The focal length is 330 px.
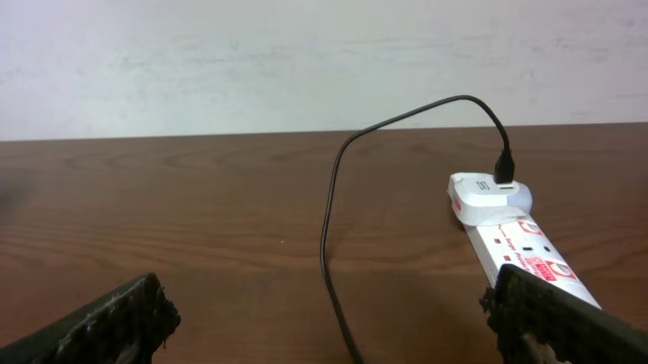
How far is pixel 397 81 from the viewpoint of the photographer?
56.7 cm

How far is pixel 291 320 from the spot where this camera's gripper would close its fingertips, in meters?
0.196

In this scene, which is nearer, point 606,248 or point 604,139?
point 606,248

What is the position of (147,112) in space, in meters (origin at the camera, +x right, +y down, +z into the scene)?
(-0.336, -0.131, 0.633)

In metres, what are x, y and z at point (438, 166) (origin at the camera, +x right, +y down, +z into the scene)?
(0.166, -0.020, 0.462)

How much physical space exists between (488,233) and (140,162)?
21.07 inches

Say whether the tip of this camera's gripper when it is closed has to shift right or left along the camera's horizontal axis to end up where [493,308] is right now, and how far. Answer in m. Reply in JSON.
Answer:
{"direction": "right", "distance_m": 0.046}

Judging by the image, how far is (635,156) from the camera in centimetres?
44.3

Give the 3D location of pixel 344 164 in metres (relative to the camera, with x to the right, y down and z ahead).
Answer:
(0.035, -0.024, 0.491)

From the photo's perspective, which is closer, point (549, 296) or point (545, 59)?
point (549, 296)

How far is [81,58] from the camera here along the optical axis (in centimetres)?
58.5

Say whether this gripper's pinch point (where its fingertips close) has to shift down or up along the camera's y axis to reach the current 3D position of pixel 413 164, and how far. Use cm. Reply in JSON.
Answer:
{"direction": "up", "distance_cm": 5.8}

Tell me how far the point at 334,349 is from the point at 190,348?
4.45 inches

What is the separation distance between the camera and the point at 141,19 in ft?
1.787

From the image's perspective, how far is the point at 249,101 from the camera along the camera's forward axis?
23.88 inches

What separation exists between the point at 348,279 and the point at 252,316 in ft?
0.299

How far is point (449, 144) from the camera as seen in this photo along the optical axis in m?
0.522

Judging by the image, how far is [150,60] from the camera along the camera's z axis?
579 mm

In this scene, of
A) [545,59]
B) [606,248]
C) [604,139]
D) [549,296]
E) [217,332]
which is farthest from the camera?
[545,59]

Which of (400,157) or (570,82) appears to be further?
(570,82)

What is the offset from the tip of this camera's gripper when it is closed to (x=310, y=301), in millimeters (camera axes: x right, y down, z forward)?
(-9, 71, 191)

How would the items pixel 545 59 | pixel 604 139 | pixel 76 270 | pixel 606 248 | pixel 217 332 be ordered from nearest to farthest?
pixel 217 332 < pixel 606 248 < pixel 76 270 < pixel 604 139 < pixel 545 59

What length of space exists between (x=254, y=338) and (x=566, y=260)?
0.289 meters

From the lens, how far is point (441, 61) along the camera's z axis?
54.4 centimetres

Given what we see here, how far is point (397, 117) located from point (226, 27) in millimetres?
326

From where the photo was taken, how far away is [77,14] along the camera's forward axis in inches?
21.54

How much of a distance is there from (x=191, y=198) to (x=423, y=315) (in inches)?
12.87
